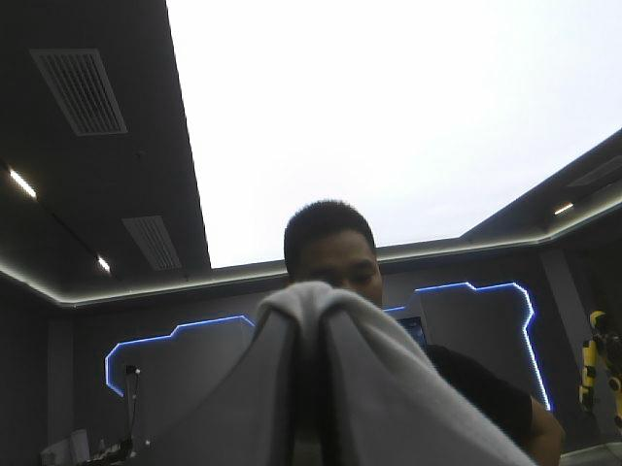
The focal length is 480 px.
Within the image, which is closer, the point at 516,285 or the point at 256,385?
the point at 256,385

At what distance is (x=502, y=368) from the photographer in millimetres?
5177

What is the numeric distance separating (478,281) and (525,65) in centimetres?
375.1

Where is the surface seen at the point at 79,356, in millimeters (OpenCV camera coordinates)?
(-2558, 1666, 5457)

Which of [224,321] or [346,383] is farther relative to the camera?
[224,321]

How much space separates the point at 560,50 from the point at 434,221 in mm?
2154

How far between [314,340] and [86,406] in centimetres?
602.4

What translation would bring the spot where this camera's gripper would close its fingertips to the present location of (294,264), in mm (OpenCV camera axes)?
(-22, 65, 715)

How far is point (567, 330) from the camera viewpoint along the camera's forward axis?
5.540 metres

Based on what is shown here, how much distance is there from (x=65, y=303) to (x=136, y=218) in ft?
7.073

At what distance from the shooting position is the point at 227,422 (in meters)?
0.068

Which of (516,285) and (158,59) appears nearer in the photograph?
(158,59)

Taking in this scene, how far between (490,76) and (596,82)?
63.9cm

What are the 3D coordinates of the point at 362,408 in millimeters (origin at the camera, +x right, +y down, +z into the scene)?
(8, 30, 73)

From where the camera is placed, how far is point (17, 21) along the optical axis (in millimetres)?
1905

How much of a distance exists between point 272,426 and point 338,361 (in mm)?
22

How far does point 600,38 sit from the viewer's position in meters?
2.296

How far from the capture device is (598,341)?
4418 mm

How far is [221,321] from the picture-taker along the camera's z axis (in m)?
5.340

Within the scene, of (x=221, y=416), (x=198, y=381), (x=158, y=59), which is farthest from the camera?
(x=198, y=381)

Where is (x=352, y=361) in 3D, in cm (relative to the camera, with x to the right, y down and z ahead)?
(0.8, 2.8, 8.7)

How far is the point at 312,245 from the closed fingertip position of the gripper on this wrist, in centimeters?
69.9

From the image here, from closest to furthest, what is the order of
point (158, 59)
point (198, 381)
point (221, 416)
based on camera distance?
1. point (221, 416)
2. point (158, 59)
3. point (198, 381)

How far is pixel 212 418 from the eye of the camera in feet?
0.227

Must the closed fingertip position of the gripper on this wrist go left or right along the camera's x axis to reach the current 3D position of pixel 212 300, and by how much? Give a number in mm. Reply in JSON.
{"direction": "left", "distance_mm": 1077}

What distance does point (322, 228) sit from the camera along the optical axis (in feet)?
2.714

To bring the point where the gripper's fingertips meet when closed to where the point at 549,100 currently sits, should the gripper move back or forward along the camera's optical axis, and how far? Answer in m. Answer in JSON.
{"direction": "forward", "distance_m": 2.609}
